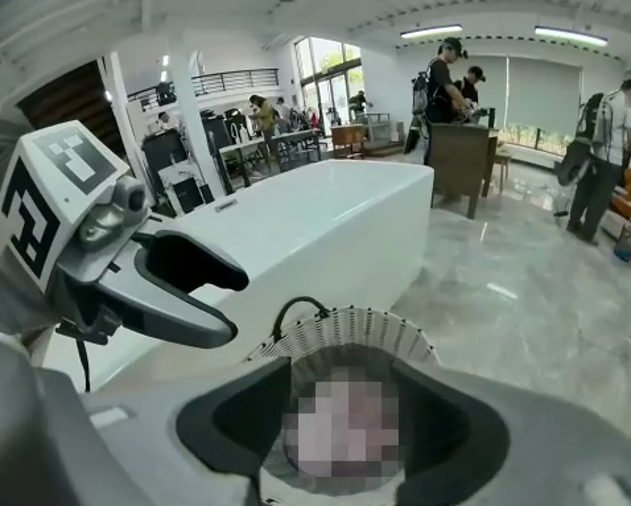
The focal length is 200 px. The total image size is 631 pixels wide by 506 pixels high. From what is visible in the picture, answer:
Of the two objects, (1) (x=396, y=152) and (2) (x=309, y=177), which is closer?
(2) (x=309, y=177)

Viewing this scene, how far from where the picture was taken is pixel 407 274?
88.4 cm

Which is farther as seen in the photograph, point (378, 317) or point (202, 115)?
point (202, 115)

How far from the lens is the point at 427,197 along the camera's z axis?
766 millimetres

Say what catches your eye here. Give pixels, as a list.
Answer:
- basket (347, 324)

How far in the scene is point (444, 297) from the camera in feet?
2.794

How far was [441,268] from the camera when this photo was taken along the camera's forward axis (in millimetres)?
1017

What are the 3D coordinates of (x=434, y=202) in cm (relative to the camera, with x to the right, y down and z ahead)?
(118.7, -52.0, 176.8)

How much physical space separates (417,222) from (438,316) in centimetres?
44.0

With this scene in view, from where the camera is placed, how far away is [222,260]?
0.197m

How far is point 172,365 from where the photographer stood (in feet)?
0.897

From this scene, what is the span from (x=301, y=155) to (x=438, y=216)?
2843 millimetres

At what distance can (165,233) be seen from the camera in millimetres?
165

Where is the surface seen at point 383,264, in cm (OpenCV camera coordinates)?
(23.9, 4.1, 67.7)

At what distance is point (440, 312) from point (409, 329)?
0.451 m

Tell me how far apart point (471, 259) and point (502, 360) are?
2.215 ft

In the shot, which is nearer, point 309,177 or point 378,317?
point 378,317

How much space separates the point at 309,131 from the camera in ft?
10.292
